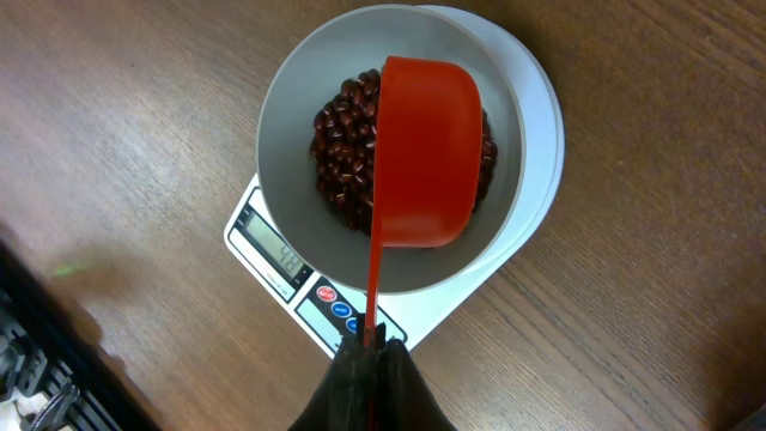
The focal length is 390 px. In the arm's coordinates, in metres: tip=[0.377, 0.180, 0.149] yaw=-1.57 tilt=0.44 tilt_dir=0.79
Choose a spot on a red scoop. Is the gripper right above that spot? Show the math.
Red scoop: pixel (426, 151)
Going straight down, the gripper lands at: (435, 278)
Gap right in the image ≈ 0.010 m (as if seen from straight overhead; perspective puts the point's pixel left of the landing spot)
Gap up in the image ≈ 0.050 m
Image right, in the arm's axes = (cos(yaw), sin(yaw)) = (cos(-1.57), sin(-1.57)) = (0.001, -1.000)
Image up, in the arm's axes = (-sin(yaw), cos(yaw)) = (1.000, 0.001)
Move = gap right · image right + gap up · image up = 0.010 · (0.001, -1.000) + 0.050 · (1.000, 0.001) = (0.050, -0.010) m
New position = tip + move = (0.377, 0.180) + (0.050, -0.010) = (0.427, 0.170) m
Length of the move = √(0.050² + (-0.010)²) = 0.051 m
Lined up (within 0.02 m)? 0.051 ≥ 0.02, so no
